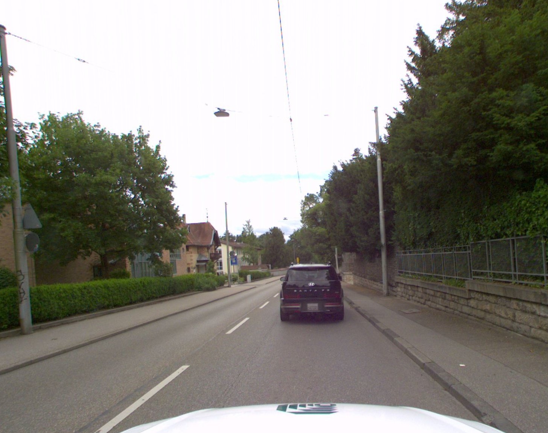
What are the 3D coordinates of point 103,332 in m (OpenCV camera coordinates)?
(-4.97, 3.41, 10.79)

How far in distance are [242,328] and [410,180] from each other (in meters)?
5.73

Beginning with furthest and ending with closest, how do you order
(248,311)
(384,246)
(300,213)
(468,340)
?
(300,213)
(384,246)
(248,311)
(468,340)

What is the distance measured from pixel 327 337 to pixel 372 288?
14.1 m

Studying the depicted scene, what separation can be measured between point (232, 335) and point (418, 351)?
4518 millimetres

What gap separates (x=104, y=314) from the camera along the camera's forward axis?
1538 cm

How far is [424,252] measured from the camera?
40.3 ft

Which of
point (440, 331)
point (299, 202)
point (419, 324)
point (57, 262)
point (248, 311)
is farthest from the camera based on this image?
point (299, 202)

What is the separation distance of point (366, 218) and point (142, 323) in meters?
10.6

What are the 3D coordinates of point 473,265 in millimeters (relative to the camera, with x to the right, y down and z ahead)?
(4730, 1143, 8183)

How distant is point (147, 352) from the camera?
293 inches

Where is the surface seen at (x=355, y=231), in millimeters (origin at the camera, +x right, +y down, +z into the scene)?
(4421, 851, 19218)

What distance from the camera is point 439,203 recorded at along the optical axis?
989cm

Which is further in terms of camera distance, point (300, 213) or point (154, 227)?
point (300, 213)

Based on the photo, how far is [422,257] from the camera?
38.7ft

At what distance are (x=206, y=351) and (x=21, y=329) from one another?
7.26m

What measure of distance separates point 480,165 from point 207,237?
6210 centimetres

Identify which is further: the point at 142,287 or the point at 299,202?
the point at 299,202

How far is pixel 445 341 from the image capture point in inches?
243

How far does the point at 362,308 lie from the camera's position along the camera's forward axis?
40.2ft

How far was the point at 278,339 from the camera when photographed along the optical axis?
7654 mm

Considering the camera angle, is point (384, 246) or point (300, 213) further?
point (300, 213)

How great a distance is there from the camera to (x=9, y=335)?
1064 centimetres
